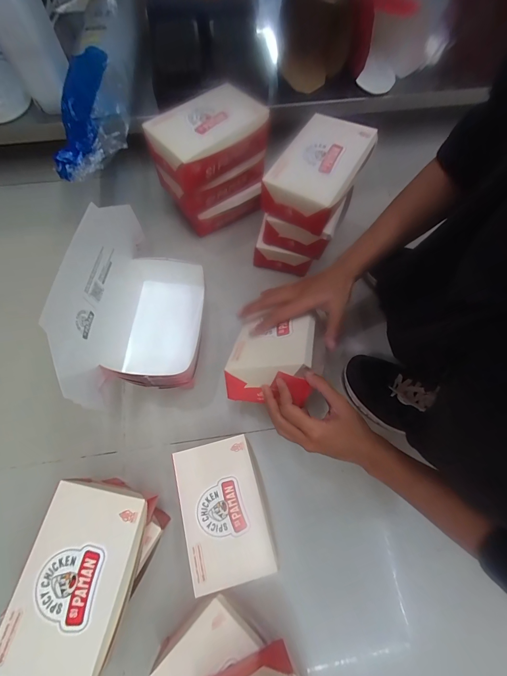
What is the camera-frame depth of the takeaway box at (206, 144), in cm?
50.3
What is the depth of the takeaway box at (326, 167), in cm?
48.2
